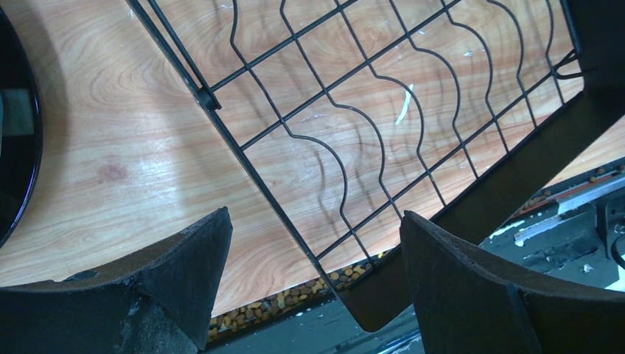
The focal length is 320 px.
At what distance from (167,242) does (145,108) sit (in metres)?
0.128

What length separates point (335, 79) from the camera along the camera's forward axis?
0.749 feet

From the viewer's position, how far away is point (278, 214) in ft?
0.742

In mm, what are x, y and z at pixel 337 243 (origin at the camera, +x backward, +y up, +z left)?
(-246, -48, -15)

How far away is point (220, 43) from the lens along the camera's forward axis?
0.202 metres

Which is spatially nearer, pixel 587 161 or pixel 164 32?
pixel 164 32

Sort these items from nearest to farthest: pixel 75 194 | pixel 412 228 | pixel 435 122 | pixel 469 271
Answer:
pixel 469 271
pixel 412 228
pixel 75 194
pixel 435 122

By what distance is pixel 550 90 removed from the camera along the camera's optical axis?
11.44 inches

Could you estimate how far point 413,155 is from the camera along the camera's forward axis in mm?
256

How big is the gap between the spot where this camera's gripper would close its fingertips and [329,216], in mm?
93

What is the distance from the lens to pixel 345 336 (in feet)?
0.849

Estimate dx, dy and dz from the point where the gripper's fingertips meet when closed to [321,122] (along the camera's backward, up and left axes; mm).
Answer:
(-80, 59, -4)

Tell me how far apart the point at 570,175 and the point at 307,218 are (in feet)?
0.895

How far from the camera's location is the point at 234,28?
0.667 feet

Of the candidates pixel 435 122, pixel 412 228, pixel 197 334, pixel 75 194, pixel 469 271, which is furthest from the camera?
pixel 435 122

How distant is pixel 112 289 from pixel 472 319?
0.277 feet

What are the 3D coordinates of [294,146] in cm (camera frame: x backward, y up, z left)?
(-22.6, 2.4, 1.7)

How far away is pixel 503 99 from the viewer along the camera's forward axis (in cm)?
27.6

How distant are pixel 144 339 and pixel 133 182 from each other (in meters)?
0.150

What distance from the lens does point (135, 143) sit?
7.69 inches

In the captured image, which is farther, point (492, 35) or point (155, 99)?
point (492, 35)

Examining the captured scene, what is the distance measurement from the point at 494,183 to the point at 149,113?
0.864 feet

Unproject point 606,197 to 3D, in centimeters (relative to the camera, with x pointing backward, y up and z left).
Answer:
(-32.9, -1.8, -30.1)

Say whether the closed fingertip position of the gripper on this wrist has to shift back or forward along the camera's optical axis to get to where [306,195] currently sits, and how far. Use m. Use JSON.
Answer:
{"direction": "forward", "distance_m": 0.084}

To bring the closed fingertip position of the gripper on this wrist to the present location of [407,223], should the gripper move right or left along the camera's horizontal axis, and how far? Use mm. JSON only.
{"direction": "right", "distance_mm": 40}

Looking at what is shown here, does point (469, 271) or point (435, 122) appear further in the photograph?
point (435, 122)

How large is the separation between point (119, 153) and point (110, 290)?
0.160 metres
